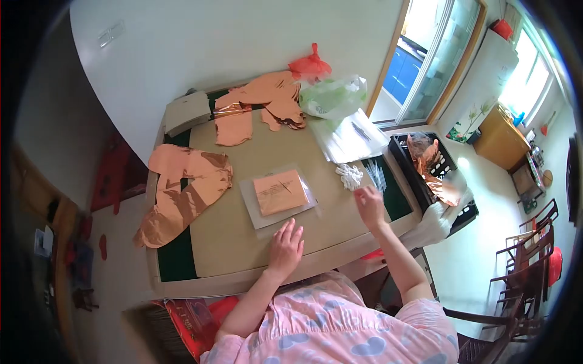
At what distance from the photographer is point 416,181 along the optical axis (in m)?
0.571

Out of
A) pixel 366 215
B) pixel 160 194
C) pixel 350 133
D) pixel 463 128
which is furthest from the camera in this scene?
pixel 463 128

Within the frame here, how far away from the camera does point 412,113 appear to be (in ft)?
6.193

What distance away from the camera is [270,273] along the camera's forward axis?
15.31 inches

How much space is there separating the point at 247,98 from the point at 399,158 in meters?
0.689

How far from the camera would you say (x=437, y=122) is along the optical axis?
2.039 m

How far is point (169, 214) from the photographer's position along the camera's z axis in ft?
1.566

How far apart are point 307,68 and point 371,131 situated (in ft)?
1.681

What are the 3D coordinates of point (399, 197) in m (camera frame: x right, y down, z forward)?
(0.356, 0.059, 0.570)

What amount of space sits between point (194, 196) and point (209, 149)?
188 millimetres

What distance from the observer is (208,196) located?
51.7 cm

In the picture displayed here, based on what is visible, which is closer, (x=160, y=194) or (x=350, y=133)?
(x=160, y=194)

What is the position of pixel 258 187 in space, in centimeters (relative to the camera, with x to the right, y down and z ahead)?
(-11.2, 2.0, 54.8)

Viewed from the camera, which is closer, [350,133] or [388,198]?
[388,198]

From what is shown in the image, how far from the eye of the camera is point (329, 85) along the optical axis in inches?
25.57

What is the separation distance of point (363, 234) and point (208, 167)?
0.520m

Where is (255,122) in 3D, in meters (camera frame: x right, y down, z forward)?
(-0.161, -0.225, 0.695)

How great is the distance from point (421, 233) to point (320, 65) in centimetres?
94.3

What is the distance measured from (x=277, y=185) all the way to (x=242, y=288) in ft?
1.013

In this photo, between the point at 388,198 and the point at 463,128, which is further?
the point at 463,128

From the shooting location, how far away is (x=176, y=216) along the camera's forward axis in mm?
479

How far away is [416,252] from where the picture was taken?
2.593 ft

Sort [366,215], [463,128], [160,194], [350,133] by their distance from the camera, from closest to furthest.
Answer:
[366,215] → [160,194] → [350,133] → [463,128]
